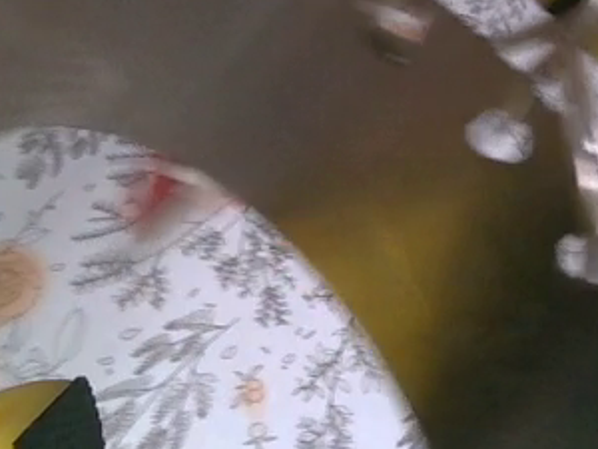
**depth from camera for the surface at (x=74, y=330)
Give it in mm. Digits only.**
291

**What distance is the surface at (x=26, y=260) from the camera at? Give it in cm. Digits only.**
29.8

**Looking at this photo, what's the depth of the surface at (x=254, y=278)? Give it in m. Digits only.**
0.325

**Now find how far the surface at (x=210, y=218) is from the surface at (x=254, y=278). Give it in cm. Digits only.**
3.2

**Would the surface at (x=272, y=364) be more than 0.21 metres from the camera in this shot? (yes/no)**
Yes

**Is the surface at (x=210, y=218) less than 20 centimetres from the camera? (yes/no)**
No

